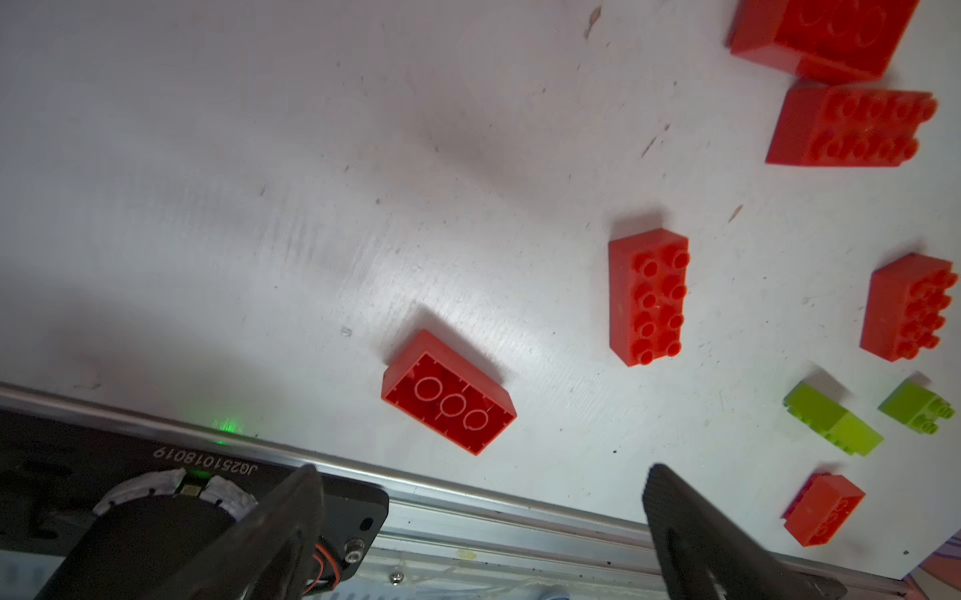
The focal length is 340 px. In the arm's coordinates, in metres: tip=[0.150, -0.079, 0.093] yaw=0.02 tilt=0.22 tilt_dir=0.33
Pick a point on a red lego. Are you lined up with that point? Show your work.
Red lego: at (435, 386)
Spot straight below the gripper: (445, 337)
Offset right in the image ≈ -0.006 m
Offset up in the image ≈ -0.019 m
Image right, in the arm's axes = (cos(yaw), sin(yaw)) = (cos(0.02), sin(0.02)) = (1.000, 0.020)
Image up, in the arm's axes = (-sin(yaw), cos(yaw)) = (-0.020, 1.000)
Move = offset right * image right + offset up * image up = -0.006 * (1.000, 0.020) + (-0.019) * (-0.020, 1.000) = (-0.006, -0.019) m
New position = tip + move = (0.150, -0.079) + (-0.006, -0.019) = (0.144, -0.098) m
Distance to move = sqrt((-0.006)^2 + (-0.019)^2) = 0.01992 m
Lined up (within 0.02 m)? 0.01992 < 0.02, so yes
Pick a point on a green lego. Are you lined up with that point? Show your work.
Green lego: at (832, 421)
Spot straight below the gripper: (445, 337)
Offset right in the image ≈ 0.259 m
Offset up in the image ≈ -0.081 m
Image right, in the arm's axes = (cos(yaw), sin(yaw)) = (cos(0.02), sin(0.02)) = (1.000, 0.020)
Image up, in the arm's axes = (-sin(yaw), cos(yaw)) = (-0.020, 1.000)
Move = offset right * image right + offset up * image up = 0.259 * (1.000, 0.020) + (-0.081) * (-0.020, 1.000) = (0.261, -0.076) m
New position = tip + move = (0.150, -0.079) + (0.261, -0.076) = (0.411, -0.155) m
Distance to move = sqrt(0.261^2 + (-0.076)^2) = 0.272 m
Lined up (within 0.02 m)? 0.272 >= 0.02, so no
